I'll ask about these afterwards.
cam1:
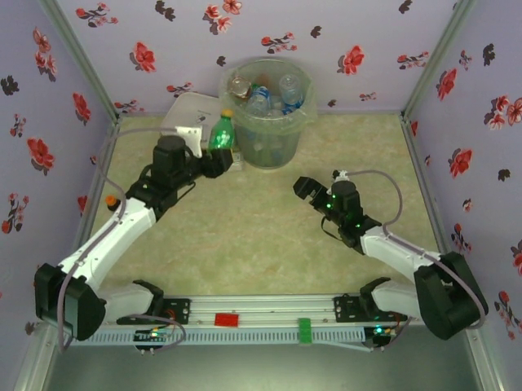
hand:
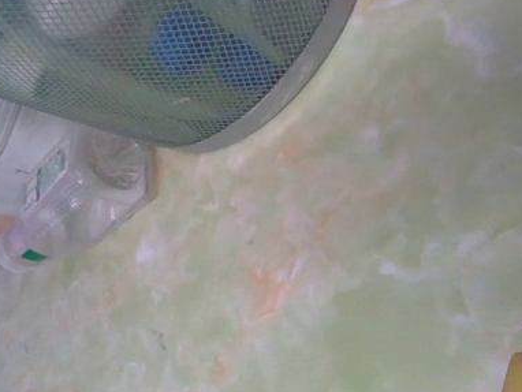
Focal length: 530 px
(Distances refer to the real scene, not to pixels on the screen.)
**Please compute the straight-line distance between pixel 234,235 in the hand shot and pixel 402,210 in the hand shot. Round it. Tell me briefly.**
Just about 4 inches.

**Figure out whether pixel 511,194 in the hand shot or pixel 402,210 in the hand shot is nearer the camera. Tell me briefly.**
Pixel 511,194 in the hand shot, I think.

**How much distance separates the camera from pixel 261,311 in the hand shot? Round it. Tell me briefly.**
Depth: 10 inches.

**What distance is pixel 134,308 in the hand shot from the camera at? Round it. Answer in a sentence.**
I'd estimate 13 inches.

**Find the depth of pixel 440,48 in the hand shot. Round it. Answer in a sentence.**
Its depth is about 9 inches.

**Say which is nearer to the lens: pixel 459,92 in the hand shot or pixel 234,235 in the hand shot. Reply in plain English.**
Pixel 459,92 in the hand shot, by the look of it.

